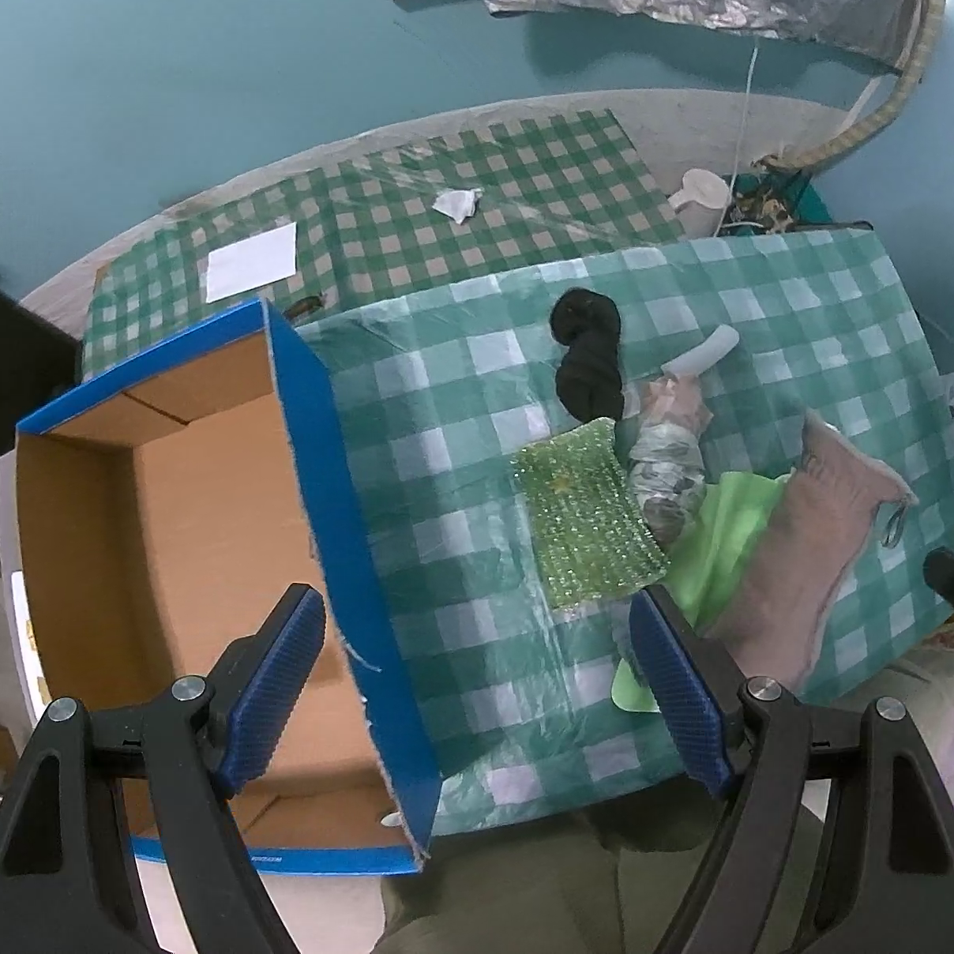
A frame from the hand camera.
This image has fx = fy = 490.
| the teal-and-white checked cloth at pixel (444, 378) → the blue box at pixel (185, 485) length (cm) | 21.6 |
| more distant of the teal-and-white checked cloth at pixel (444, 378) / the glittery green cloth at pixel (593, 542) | teal-and-white checked cloth |
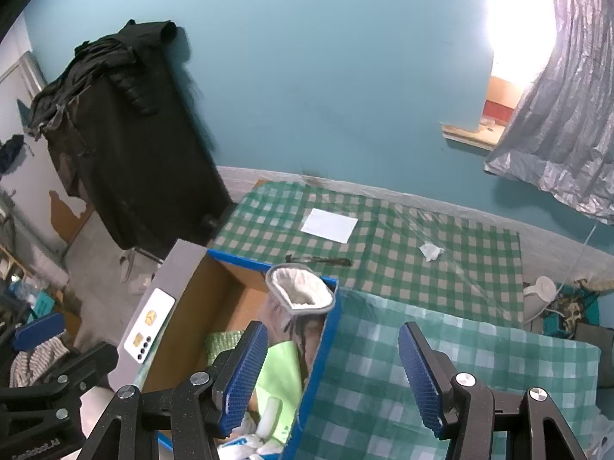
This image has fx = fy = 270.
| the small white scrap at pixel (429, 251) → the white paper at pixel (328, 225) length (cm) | 37.8 |
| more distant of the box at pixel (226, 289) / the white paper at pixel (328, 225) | white paper |
